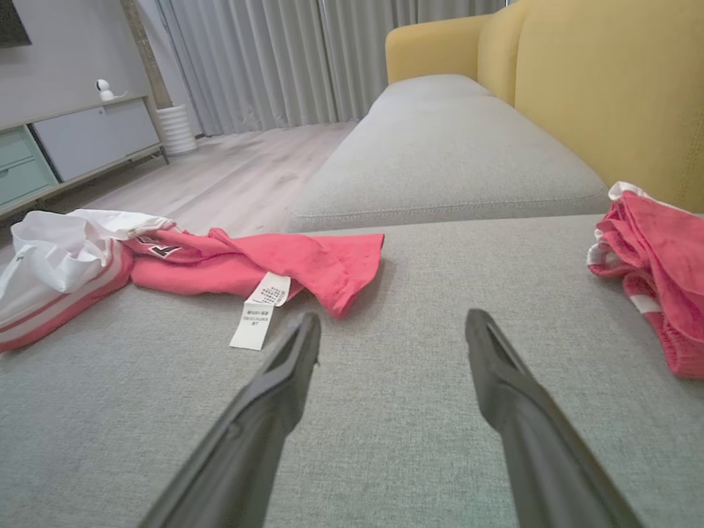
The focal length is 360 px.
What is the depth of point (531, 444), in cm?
6.6
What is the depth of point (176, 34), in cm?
321.4
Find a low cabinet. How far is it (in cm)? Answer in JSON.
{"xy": [86, 138], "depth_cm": 206.5}
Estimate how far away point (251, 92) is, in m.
3.44
